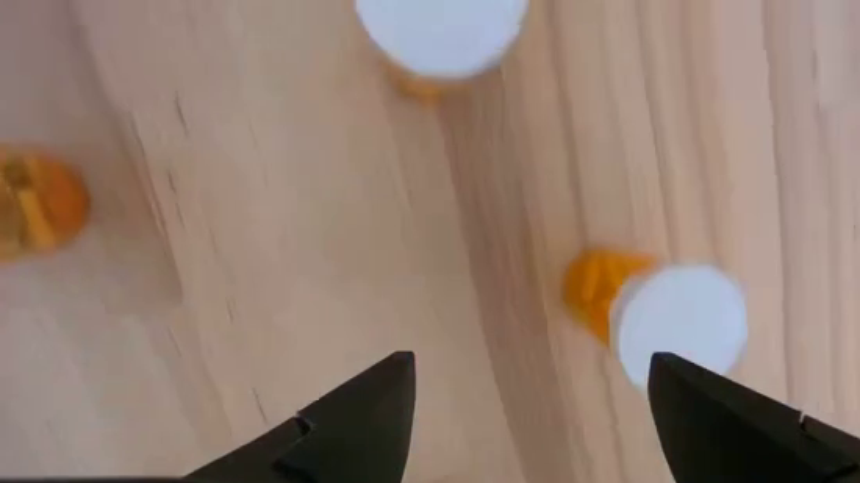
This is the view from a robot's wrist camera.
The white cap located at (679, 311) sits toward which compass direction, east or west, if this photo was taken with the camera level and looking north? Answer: east
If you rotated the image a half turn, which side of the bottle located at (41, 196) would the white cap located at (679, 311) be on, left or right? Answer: left
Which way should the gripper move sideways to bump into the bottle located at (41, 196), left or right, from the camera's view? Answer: left
